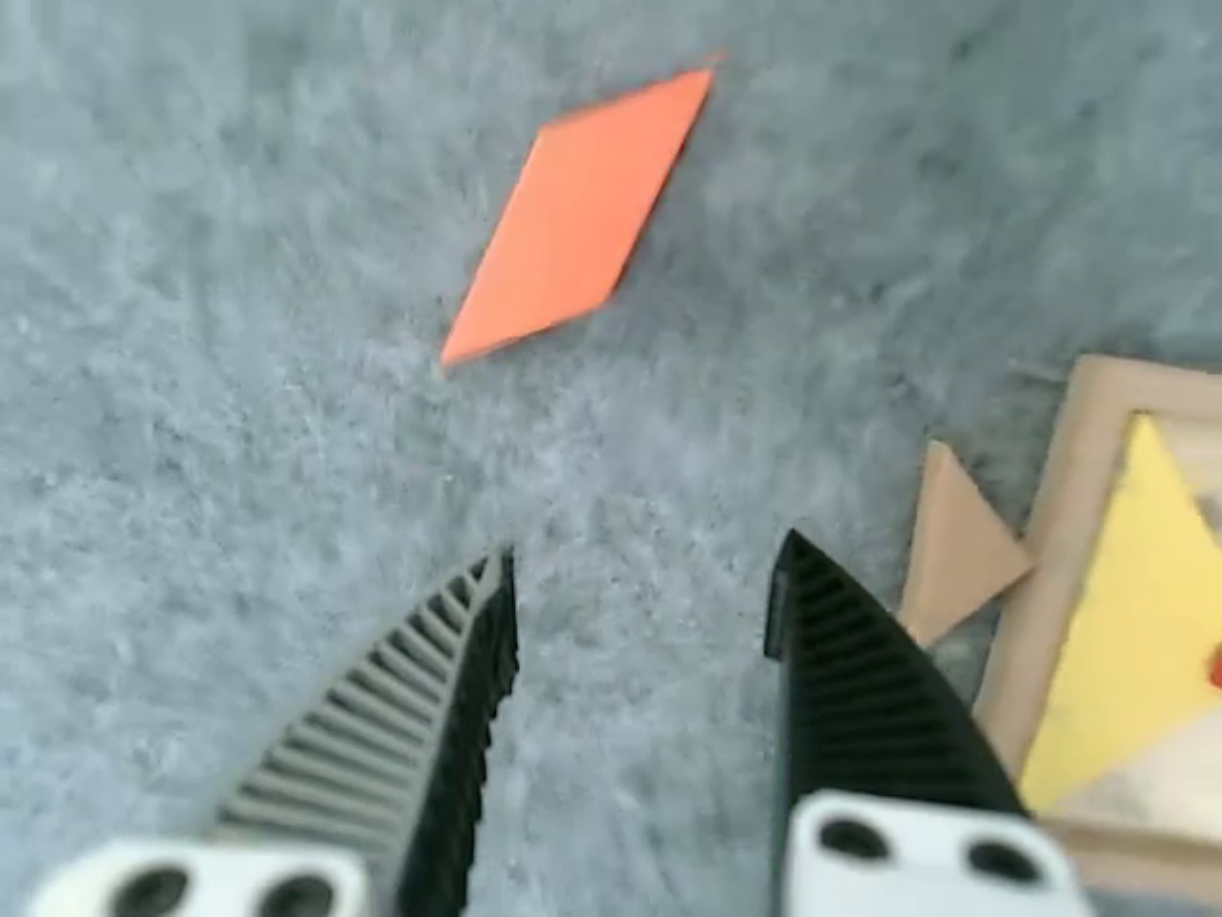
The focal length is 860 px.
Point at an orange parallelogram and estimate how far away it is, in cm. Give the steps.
Pixel: (575, 213)
Endpoints: (516, 185), (636, 243)
Apparent size = sqrt((636 - 516)^2 + (243 - 185)^2) = 133 px
Physical size ≈ 2.5 cm
Distance = focal length * physical size / apparent size = 860 * 2.5 / 133 = 16.2 cm
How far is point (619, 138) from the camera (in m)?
0.158
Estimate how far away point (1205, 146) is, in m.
0.161
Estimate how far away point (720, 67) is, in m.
0.159
